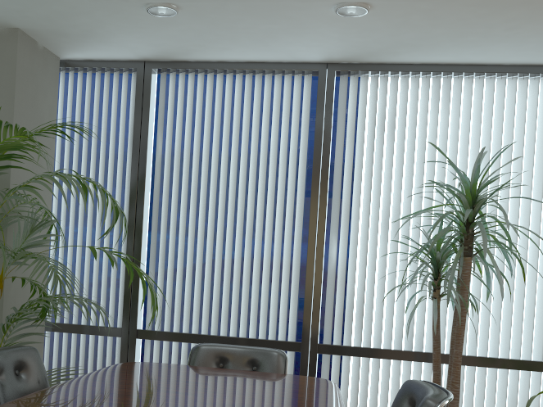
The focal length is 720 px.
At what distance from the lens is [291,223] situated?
5.98m

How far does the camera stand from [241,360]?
15.2ft

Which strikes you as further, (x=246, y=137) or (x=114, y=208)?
(x=246, y=137)

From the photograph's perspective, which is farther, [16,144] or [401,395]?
[16,144]

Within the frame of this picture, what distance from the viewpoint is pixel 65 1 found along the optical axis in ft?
15.7

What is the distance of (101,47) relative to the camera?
19.1 feet

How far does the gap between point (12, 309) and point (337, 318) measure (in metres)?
2.58

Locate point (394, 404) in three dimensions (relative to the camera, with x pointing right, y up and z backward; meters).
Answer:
(0.64, -1.05, -3.73)

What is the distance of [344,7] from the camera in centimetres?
465

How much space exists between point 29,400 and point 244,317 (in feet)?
10.1

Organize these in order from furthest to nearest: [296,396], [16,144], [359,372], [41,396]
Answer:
[359,372]
[16,144]
[296,396]
[41,396]

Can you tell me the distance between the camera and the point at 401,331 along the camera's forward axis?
583cm

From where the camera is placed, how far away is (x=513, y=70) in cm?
583

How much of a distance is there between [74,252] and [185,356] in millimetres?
1348

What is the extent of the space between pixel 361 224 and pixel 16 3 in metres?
3.07

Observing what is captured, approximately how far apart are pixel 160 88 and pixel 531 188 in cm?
312

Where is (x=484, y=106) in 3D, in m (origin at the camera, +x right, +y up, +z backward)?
(1.67, 0.75, -5.95)

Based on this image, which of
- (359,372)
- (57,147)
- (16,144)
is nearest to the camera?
(16,144)

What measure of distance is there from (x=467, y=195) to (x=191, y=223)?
2.32 m

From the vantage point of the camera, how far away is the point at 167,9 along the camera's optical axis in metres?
4.79

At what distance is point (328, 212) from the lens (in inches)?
237

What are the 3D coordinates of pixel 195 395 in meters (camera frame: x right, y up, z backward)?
(-0.36, -0.93, -3.40)

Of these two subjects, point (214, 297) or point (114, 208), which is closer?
point (114, 208)
